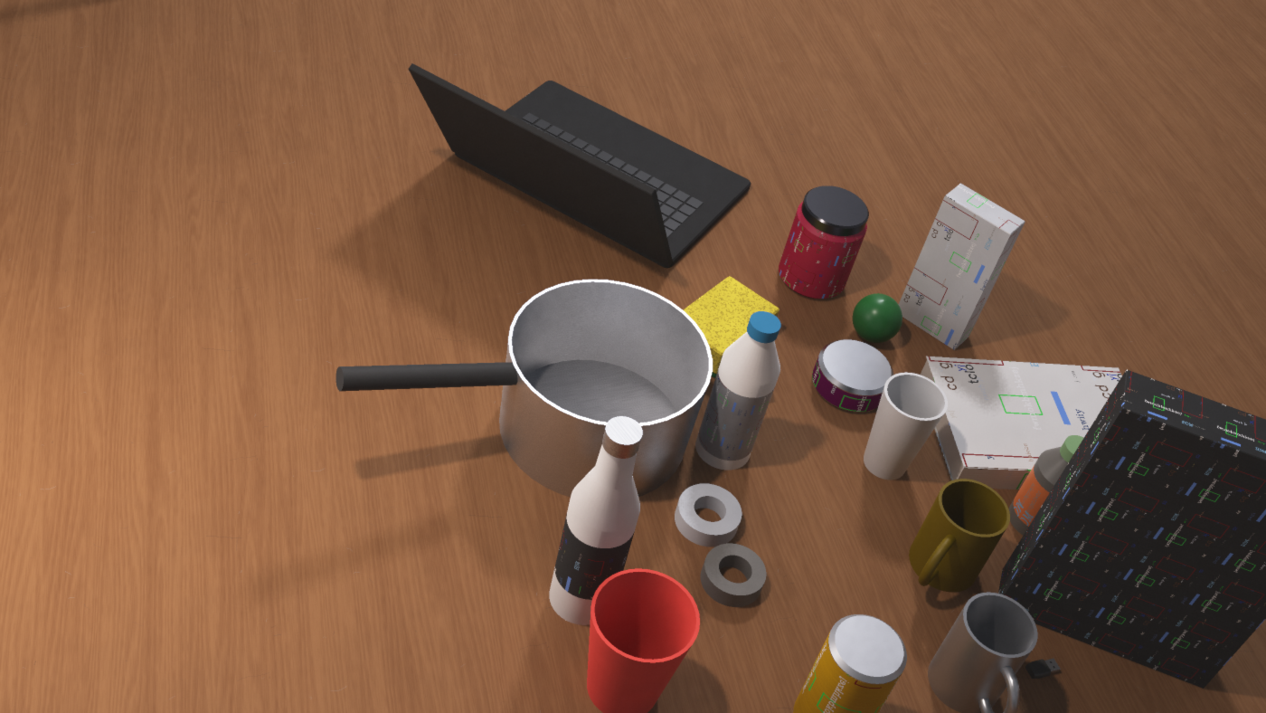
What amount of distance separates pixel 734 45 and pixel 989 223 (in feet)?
2.108

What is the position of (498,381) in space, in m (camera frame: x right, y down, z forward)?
(-0.125, 0.023, 1.243)

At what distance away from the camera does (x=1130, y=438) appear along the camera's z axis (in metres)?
1.110

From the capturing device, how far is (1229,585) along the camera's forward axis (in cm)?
117.7

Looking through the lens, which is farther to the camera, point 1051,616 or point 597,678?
point 1051,616

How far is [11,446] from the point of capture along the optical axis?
122.7 centimetres

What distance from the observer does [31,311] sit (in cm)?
134.7

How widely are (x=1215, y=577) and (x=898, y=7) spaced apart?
1210 millimetres

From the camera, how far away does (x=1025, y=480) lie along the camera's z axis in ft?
4.600

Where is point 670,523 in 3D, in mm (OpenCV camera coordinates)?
(37, 163, 1299)

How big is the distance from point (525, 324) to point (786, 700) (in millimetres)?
443

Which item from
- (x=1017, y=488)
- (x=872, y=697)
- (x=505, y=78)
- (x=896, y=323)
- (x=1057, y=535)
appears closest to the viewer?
(x=872, y=697)

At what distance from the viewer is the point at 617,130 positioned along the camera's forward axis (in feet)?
5.666

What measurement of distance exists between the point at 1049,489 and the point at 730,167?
0.630 metres

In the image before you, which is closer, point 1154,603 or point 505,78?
point 1154,603

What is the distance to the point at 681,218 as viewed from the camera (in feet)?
5.312

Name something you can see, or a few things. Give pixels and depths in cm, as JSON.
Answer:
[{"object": "bottle", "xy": [598, 524], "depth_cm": 110.0}, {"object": "can", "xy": [851, 375], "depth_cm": 144.1}]

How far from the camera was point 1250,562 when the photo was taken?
1.152 meters
